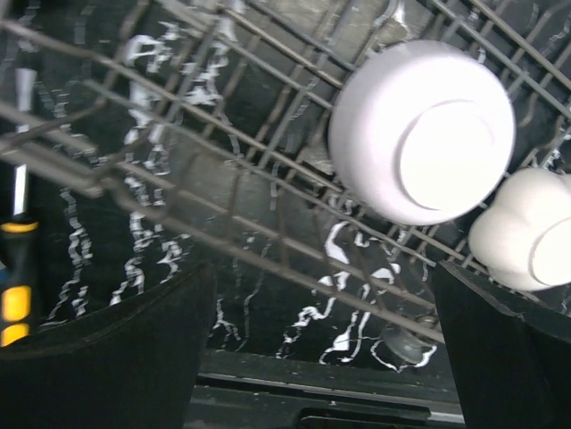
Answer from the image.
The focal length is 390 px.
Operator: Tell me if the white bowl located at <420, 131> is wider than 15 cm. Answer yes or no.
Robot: No
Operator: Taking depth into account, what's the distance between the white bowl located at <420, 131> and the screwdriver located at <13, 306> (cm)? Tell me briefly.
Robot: About 26.8 cm apart.
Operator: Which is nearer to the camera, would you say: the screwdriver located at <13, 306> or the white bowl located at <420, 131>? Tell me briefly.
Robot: The white bowl is in front.
